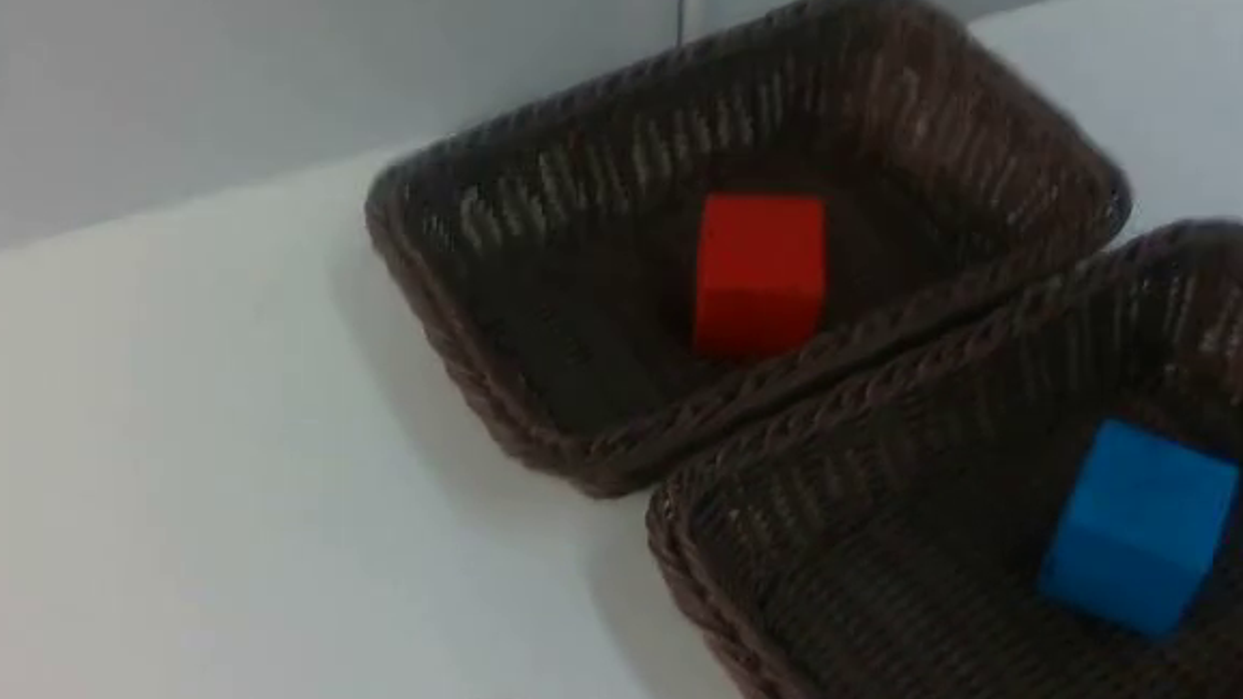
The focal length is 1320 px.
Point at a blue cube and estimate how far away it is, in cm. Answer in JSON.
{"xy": [1140, 530], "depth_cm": 46.2}
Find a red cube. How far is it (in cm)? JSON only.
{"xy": [762, 246], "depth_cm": 54.7}
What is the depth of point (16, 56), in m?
0.59
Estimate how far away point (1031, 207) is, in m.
0.59
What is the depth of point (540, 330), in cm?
59.7
